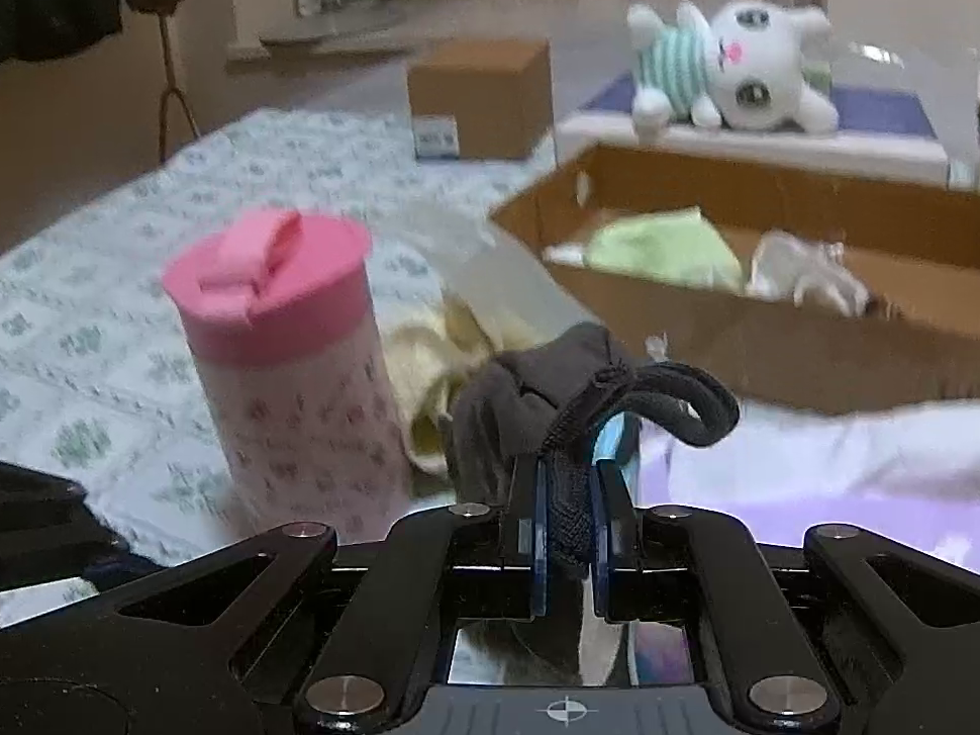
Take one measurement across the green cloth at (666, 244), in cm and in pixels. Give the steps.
Real size ≈ 9.5 cm
Opposite edges: (592, 236), (731, 251)
Apparent size = √((731 - 592)² + (251 - 236)²) = 140 px
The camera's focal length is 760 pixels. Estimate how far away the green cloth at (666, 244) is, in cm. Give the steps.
Distance = focal length · real size / apparent size = 760 · 9.5 / 140 = 51.6 cm
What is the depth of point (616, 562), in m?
0.090
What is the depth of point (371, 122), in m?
0.918
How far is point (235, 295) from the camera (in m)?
0.256
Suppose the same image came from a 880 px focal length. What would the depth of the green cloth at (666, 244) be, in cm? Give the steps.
Distance = focal length · real size / apparent size = 880 · 9.5 / 140 = 59.7 cm
